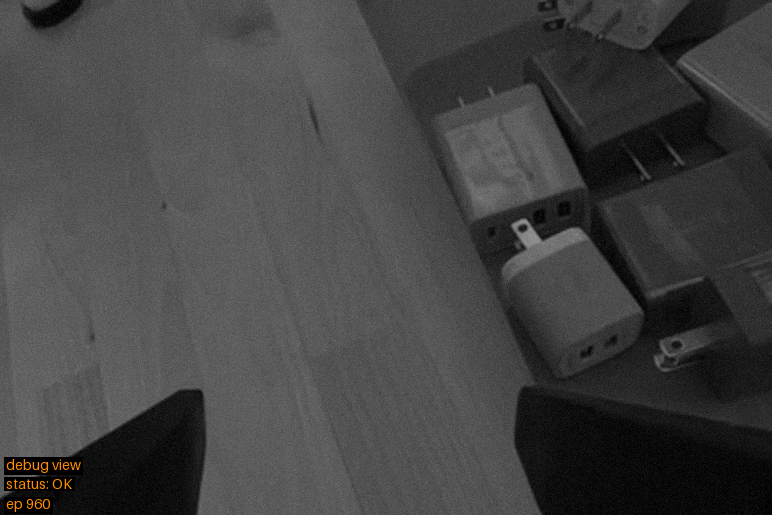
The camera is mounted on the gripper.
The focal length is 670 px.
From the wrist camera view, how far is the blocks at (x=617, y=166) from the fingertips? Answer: About 20 cm
